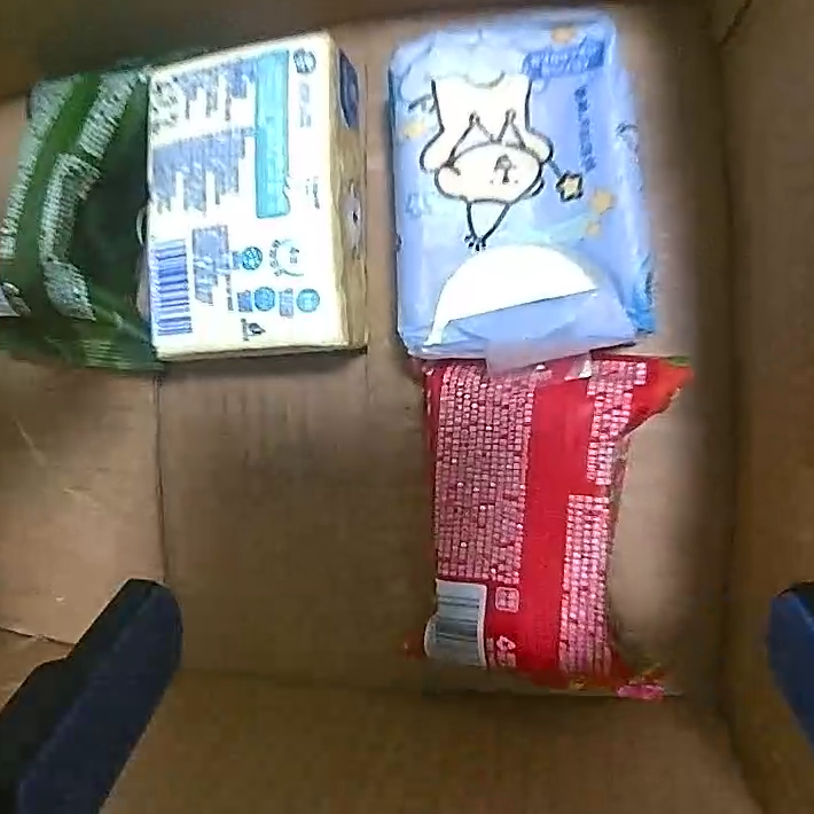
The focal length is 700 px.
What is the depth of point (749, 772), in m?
0.177
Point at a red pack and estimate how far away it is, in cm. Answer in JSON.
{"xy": [524, 446], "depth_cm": 21.2}
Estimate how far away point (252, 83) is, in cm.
18.7
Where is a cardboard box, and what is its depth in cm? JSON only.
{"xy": [320, 767], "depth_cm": 18.5}
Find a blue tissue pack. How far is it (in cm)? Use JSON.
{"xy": [524, 255], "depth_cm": 19.5}
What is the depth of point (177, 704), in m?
0.211
